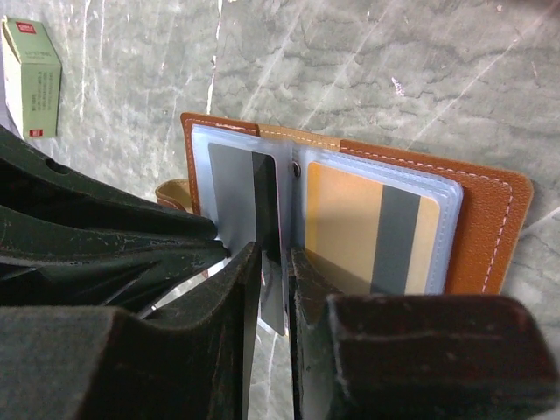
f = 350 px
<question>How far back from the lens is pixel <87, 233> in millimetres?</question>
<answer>127mm</answer>
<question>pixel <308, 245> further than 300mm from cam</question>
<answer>no</answer>
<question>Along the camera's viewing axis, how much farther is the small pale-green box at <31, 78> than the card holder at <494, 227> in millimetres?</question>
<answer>224mm</answer>
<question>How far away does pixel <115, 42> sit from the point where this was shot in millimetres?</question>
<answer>232mm</answer>
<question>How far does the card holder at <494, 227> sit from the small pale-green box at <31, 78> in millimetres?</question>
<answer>390mm</answer>
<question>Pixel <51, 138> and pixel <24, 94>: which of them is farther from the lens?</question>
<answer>pixel <51, 138></answer>
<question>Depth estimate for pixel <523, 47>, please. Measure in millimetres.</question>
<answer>83mm</answer>
